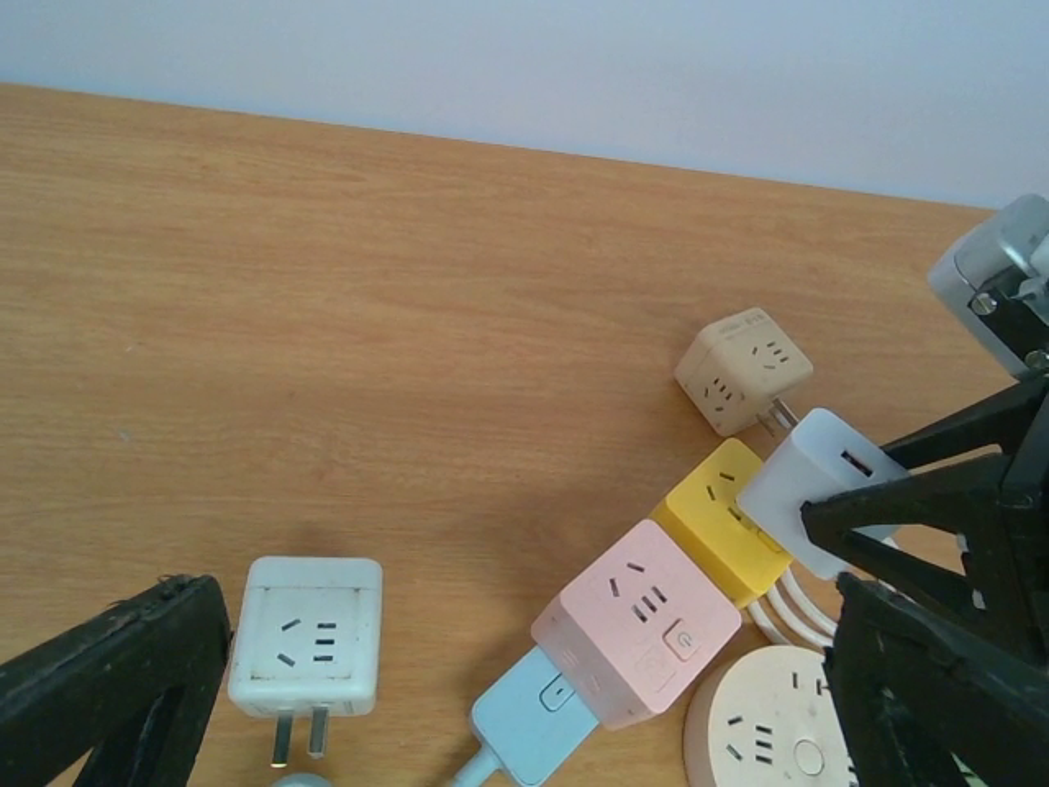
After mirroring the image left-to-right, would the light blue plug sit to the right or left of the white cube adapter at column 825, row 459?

right

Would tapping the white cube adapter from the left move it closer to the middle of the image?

no

